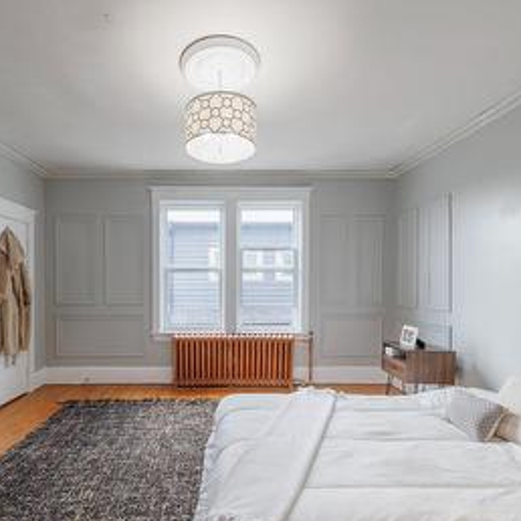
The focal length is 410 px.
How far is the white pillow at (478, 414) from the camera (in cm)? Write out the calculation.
Opposite edges: (446, 403), (498, 425)
Real span ≈ 28.3 cm
Apparent span = √((498 − 446)² + (425 − 403)²) = 56 px
Depth = focal length × real span / apparent span = 410 × 28.3 / 56 = 207.2 cm
